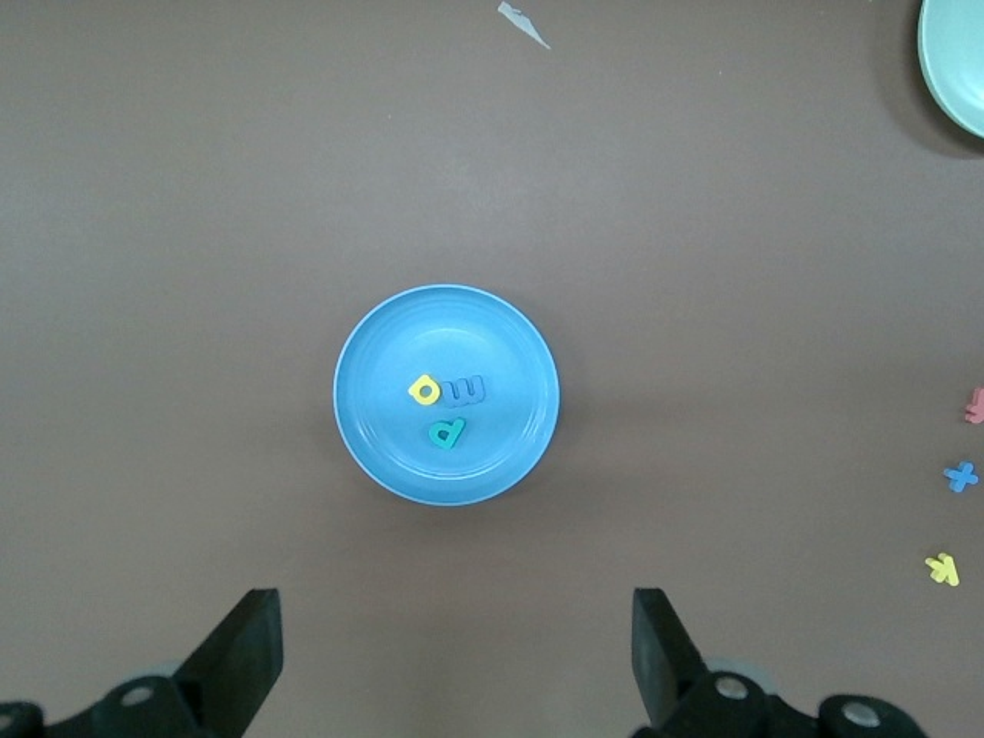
Operator: Can you see if the blue plate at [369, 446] is left of the fingertips? Write 1 for yes and 0 for no.
Robot: 1
Operator: Would the gripper still be short of the blue plate after advancing 0.5 metres in the direction it points? Write 1 for yes and 0 for no.
Robot: 0
